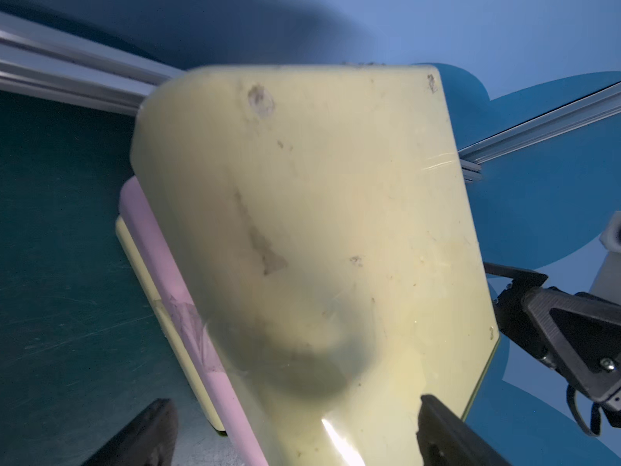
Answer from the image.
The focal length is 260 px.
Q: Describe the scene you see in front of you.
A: A glossy cream-coloured object with a rounded corner and some dark scuff marks fills the middle of the view, with a pink layer and another cream layer showing beneath it. It is over a dark green surface, and behind it are metal rails and blue panels with rounded, cloud-like shapes. Black gripper fingers show at the bottom, and a black and grey mechanical part is at the right.
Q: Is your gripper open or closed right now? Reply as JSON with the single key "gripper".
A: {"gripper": "open"}
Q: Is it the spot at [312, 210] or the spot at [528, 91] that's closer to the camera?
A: The spot at [312, 210].
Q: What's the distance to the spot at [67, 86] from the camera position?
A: 174 millimeters.
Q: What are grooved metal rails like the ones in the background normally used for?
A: They are normally used to build frames and to mount equipment or panels.
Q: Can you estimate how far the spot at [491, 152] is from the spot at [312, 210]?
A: 642 millimeters.
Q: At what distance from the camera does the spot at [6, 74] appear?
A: 159 millimeters.
